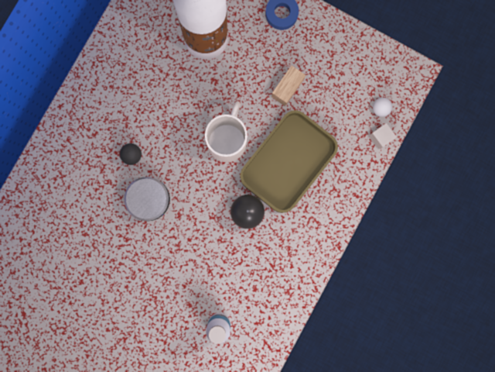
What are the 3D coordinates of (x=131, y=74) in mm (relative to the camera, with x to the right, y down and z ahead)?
(-232, -224, 1165)

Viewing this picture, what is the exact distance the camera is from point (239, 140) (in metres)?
1.16

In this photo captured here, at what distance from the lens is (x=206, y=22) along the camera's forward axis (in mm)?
960

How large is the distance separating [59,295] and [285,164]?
0.51m

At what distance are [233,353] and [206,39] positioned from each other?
0.59 metres

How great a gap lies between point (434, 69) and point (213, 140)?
47.1cm

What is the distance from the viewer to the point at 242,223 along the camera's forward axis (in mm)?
1093

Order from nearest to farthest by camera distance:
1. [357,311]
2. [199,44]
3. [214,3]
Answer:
[214,3]
[199,44]
[357,311]

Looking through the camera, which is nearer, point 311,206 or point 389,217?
point 311,206

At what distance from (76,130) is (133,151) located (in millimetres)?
136

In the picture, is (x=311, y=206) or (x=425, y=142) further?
(x=425, y=142)

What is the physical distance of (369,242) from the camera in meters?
1.95

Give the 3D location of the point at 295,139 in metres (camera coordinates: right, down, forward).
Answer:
(0.096, -0.093, 1.159)

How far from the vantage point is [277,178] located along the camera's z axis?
3.781ft

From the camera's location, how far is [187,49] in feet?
3.84

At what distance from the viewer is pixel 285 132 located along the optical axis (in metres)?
1.16

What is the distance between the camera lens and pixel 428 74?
3.858ft
